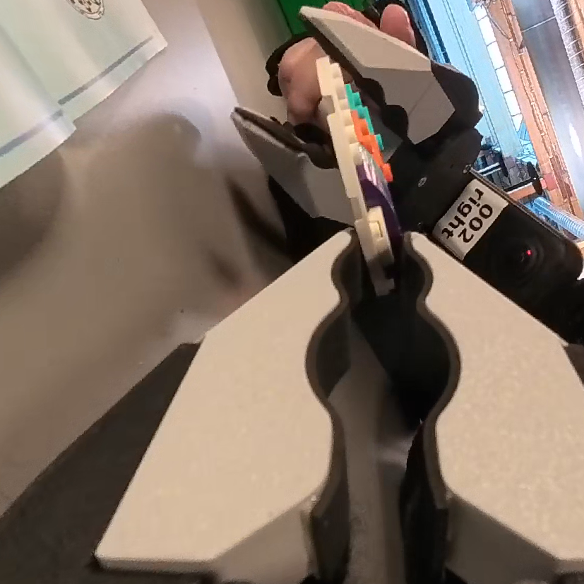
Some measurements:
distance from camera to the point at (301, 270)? 11.6 centimetres
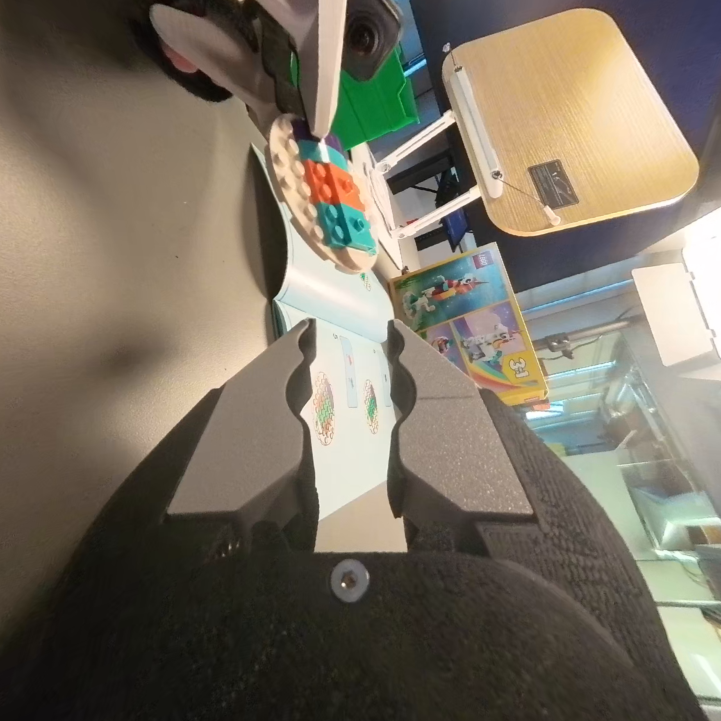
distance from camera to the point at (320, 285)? 22.4 centimetres
